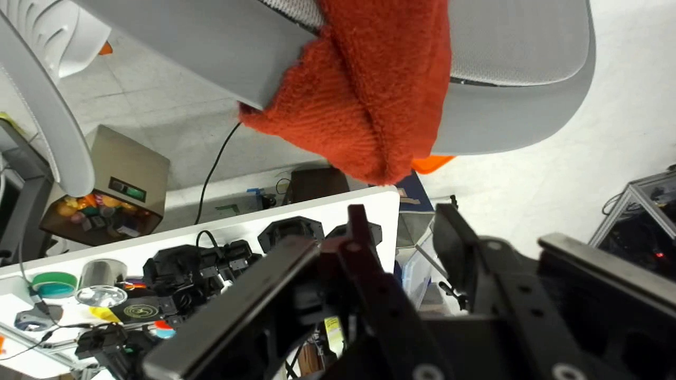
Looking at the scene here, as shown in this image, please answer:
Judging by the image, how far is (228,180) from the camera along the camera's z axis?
155.0 centimetres

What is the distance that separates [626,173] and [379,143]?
2578 mm

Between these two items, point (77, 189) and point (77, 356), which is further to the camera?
point (77, 356)

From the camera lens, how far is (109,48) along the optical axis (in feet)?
3.551

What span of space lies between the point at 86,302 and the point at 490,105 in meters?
0.892

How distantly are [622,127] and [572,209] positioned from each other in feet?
2.248

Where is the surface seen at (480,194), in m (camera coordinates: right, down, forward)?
(0.766, 0.024, 2.066)

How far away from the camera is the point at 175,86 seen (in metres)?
1.203

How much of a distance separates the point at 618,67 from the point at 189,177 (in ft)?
5.811

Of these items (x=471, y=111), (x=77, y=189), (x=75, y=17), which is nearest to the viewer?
(x=471, y=111)

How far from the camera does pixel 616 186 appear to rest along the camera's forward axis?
7.557 feet

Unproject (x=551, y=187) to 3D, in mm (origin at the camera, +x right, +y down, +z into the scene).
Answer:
(1197, -13, 2168)

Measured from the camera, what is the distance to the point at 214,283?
0.825 meters

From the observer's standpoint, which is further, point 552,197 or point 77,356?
point 552,197

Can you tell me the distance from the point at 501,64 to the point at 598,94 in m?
1.746

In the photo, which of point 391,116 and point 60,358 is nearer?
point 391,116

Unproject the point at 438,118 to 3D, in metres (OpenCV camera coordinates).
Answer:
(0.065, -0.046, 0.250)

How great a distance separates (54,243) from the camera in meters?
1.331

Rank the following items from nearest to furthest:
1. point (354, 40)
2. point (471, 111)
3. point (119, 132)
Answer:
point (354, 40) → point (471, 111) → point (119, 132)

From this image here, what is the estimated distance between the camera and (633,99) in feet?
5.695

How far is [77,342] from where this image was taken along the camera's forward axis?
1034mm

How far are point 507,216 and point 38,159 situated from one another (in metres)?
2.267

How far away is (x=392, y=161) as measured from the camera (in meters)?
0.220
